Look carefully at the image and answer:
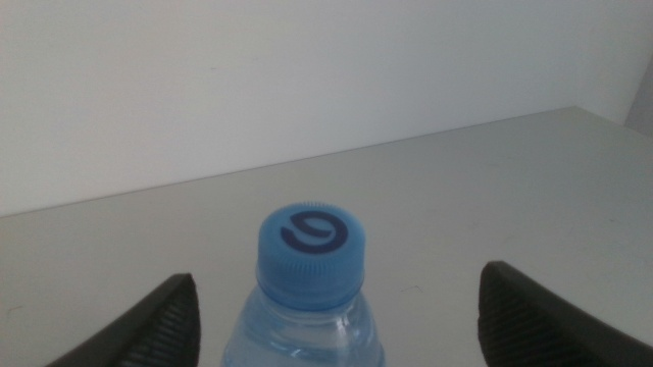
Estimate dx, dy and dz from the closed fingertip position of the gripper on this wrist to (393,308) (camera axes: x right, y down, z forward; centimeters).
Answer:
(4.1, 6.0, 21.4)

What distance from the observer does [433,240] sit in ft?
1.331

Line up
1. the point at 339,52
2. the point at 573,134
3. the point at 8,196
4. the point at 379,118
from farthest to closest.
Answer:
the point at 573,134, the point at 379,118, the point at 339,52, the point at 8,196

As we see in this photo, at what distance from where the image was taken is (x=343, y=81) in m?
0.494

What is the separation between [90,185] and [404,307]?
0.304 m

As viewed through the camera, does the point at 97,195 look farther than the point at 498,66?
No

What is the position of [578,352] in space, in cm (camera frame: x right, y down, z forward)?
(4.1, 2.8, 7.7)

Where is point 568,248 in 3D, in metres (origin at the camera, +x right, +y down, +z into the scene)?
(0.210, 0.055, 0.411)

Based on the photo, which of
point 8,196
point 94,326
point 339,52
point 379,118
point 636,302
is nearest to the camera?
point 94,326

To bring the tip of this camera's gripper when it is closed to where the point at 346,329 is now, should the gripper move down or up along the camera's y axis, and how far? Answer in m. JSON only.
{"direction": "down", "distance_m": 0.069}

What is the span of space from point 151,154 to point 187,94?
0.224 feet

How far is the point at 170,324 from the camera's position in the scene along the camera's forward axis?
9.8 centimetres

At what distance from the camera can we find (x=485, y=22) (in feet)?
1.766

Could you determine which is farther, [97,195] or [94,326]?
[97,195]

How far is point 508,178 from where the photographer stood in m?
0.511

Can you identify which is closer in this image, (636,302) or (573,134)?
(636,302)

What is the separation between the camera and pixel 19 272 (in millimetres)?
336

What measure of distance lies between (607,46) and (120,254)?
2.240ft

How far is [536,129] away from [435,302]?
399mm

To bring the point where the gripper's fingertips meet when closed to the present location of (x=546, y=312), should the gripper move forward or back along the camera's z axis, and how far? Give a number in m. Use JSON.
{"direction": "back", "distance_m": 0.030}

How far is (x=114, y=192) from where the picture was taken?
0.441m

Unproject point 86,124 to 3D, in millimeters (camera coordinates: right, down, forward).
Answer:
(-210, -52, 398)

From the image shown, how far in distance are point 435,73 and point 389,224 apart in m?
0.221

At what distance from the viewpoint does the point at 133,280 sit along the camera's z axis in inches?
13.29

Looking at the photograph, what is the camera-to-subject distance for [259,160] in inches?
19.70

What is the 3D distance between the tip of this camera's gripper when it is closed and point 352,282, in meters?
0.238

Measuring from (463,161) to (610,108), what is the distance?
14.85 inches
